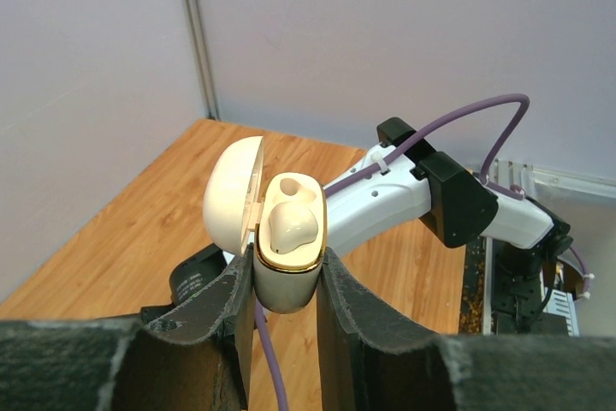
Prompt: More than 30 millimeters wide: is that true of the small glossy white earbud at [293, 223]?
Response: No.

Prompt: How far into the scene is the small glossy white earbud at [293, 223], counting from the camera? Tell me briefly.
Response: Estimated at 110 millimeters.

Prompt: Depth of the white charging case at [238, 211] from the viewer? Tell me briefly.
Response: 103 millimeters, roughly.

